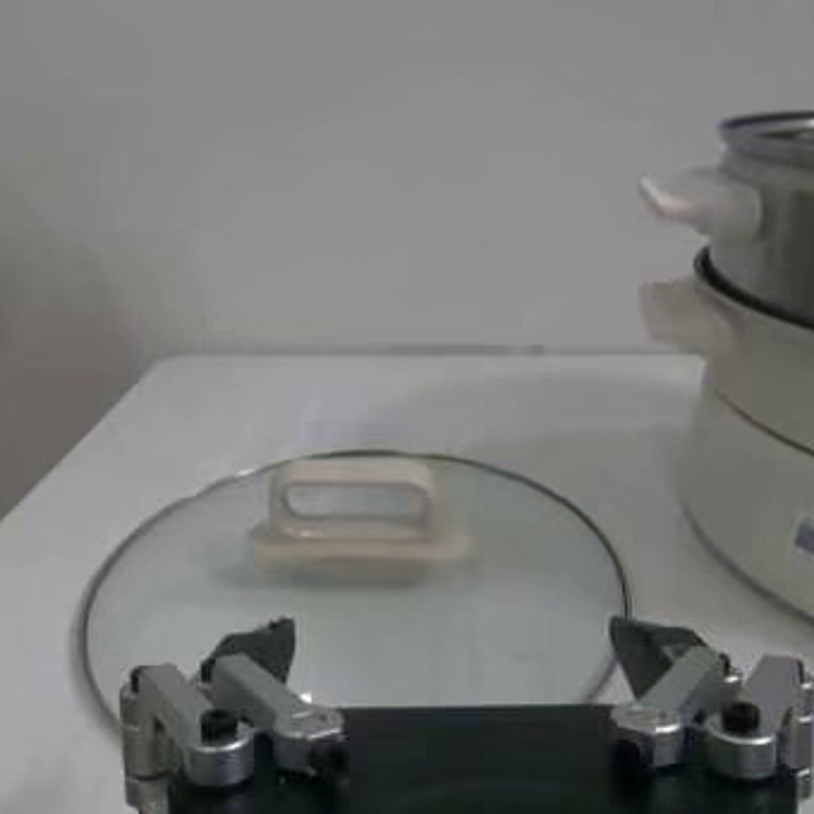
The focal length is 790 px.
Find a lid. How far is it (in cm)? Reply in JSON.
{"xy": [441, 573], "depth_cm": 43.3}
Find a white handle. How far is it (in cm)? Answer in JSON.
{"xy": [702, 199], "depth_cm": 36.0}
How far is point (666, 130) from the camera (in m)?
0.651
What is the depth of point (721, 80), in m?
0.631
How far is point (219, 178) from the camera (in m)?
0.695
